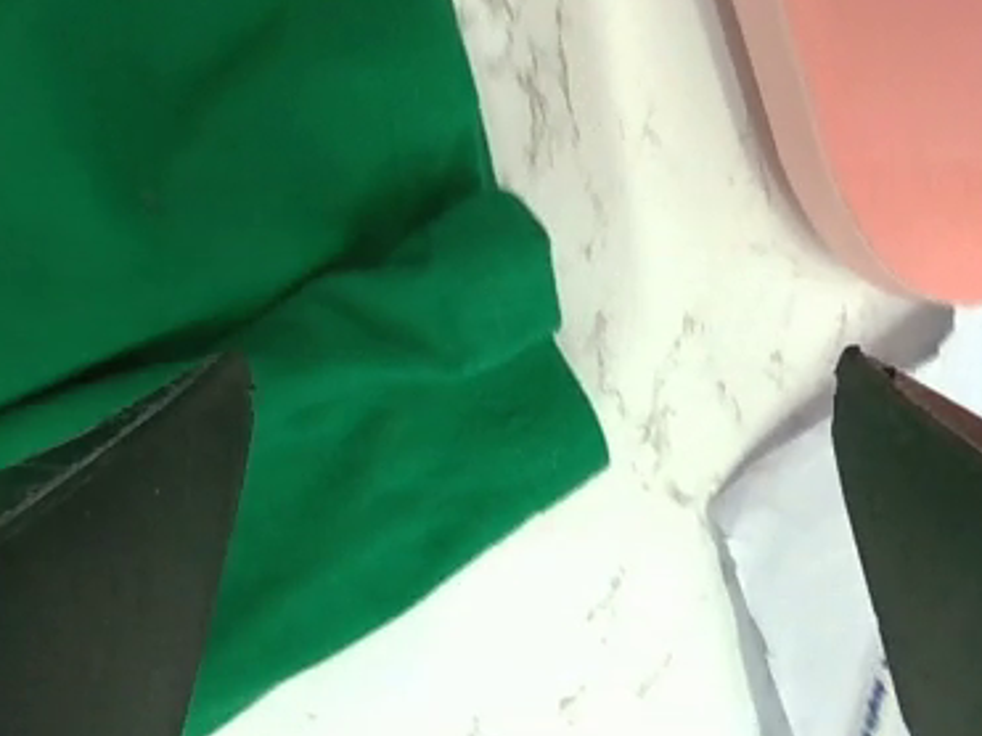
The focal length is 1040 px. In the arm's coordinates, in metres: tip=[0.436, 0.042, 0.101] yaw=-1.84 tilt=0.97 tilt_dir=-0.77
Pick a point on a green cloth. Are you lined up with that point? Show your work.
Green cloth: pixel (93, 101)
Spot straight below the gripper: (355, 332)
Error right in the picture ≈ -0.045 m
Error up in the picture ≈ 0.044 m
Picture right, in the arm's axes = (cos(yaw), sin(yaw)) = (cos(-1.84), sin(-1.84)) = (-0.266, -0.964)
Picture up, in the arm's axes = (-sin(yaw), cos(yaw)) = (0.964, -0.266)
Move = error right * picture right + error up * picture up = -0.045 * (-0.266, -0.964) + 0.044 * (0.964, -0.266) = (0.054, 0.032) m
Goal = tip + move = (0.436, 0.042) + (0.054, 0.032) = (0.490, 0.074) m
Length of the move = sqrt(0.054^2 + 0.032^2) = 0.063 m
Lined up (within 0.02 m)? 0.063 >= 0.02, so no
